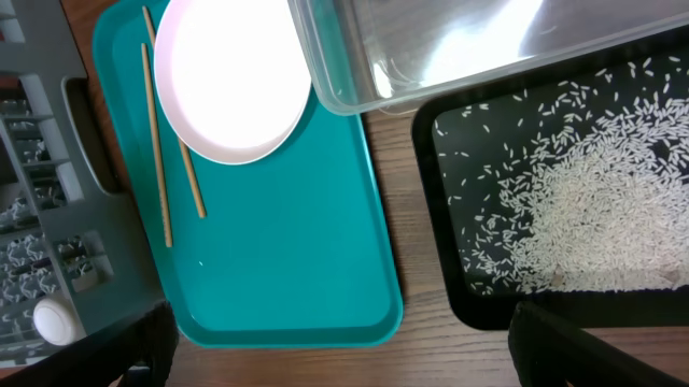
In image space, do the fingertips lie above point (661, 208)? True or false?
False.
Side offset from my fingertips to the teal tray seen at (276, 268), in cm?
7.4 to the left
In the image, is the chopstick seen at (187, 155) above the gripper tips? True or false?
True.
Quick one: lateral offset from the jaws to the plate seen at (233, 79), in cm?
11.3 to the left
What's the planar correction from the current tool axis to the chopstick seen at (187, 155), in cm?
17.8 to the left / 5.6 down
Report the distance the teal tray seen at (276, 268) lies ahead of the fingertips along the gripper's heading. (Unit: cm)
24.3
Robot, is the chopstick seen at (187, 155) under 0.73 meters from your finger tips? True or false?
True.
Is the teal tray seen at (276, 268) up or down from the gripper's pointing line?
down
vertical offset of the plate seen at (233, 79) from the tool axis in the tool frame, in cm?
2.9 up
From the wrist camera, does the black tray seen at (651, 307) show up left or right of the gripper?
right
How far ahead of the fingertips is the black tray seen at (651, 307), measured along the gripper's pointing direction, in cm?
12.6
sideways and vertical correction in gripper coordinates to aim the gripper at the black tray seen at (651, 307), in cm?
22.7 to the right / 11.2 down
